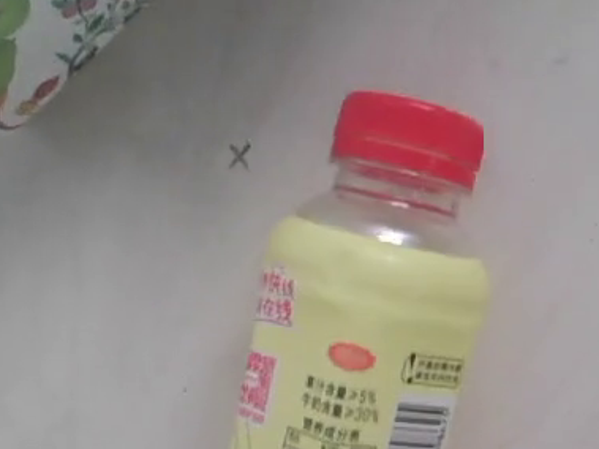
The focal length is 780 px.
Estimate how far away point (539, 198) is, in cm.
24.0
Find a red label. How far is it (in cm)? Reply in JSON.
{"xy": [351, 358], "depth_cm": 18.9}
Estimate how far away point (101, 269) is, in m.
0.260
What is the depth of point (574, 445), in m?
0.247
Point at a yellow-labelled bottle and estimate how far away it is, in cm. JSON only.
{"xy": [373, 302], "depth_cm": 18.8}
